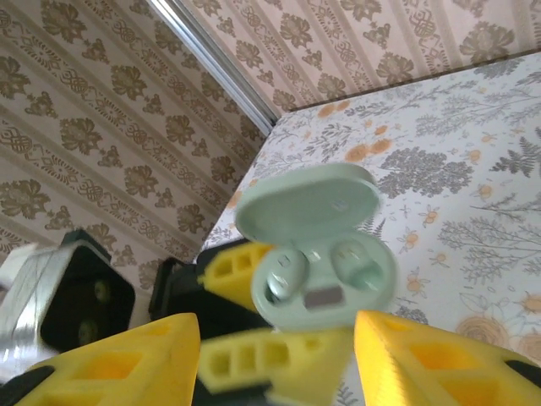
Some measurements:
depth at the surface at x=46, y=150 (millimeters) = 560
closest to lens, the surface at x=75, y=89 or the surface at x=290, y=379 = surface at x=290, y=379
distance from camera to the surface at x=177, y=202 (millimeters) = 722
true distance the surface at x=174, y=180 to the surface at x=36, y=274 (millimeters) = 619
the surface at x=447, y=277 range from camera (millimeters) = 337
